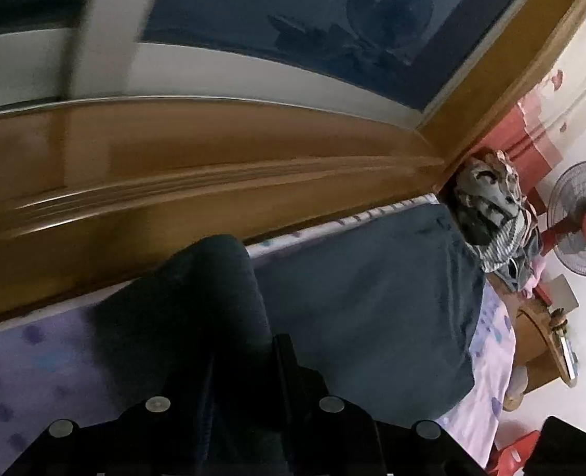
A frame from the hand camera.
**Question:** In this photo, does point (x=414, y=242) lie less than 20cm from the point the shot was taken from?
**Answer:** No

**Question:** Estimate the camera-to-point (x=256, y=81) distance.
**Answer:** 29.8cm

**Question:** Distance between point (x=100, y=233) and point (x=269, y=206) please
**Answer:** 15.2cm

